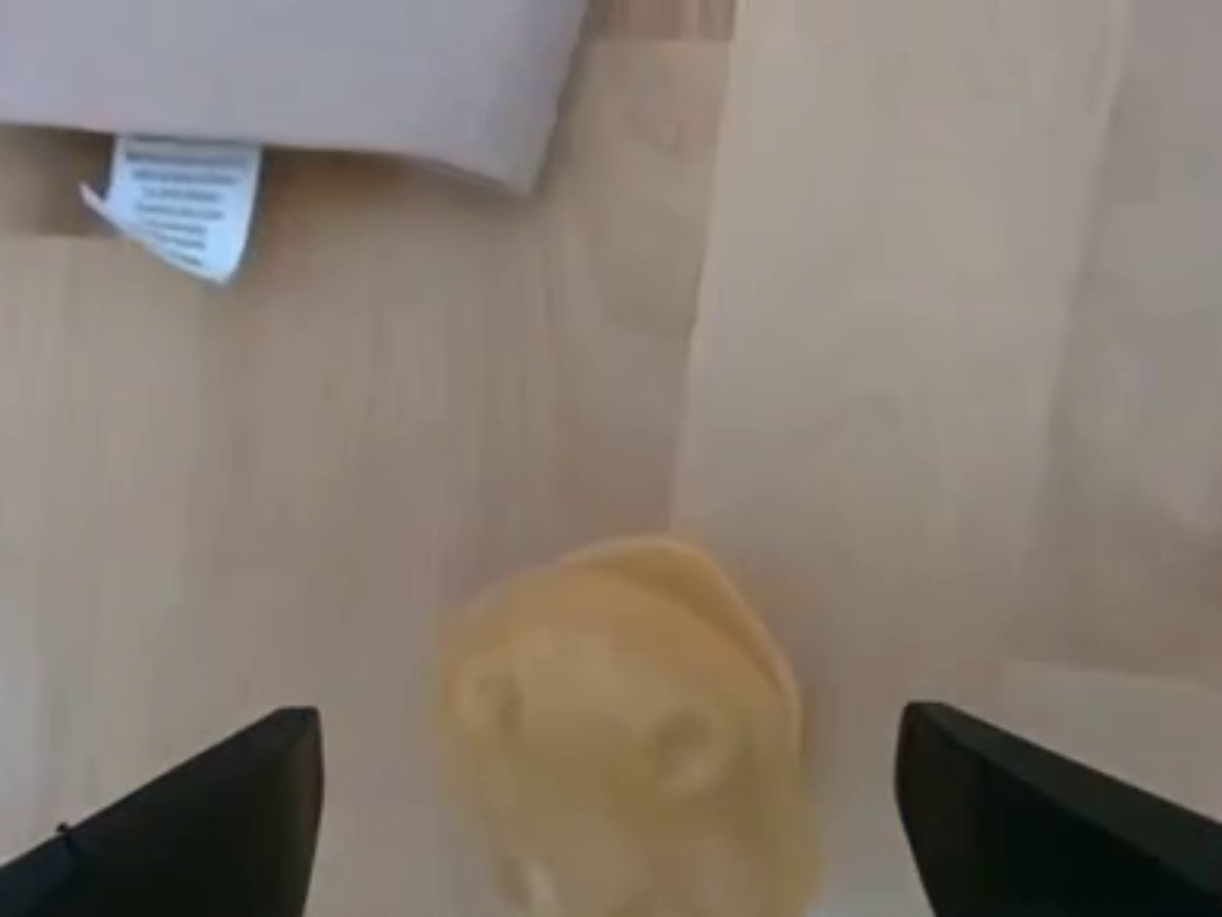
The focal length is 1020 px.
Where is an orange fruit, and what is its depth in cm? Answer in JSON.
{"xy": [631, 773], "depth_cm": 12.1}
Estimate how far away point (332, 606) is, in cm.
16.3
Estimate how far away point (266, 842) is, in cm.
8.6
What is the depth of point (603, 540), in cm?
14.9
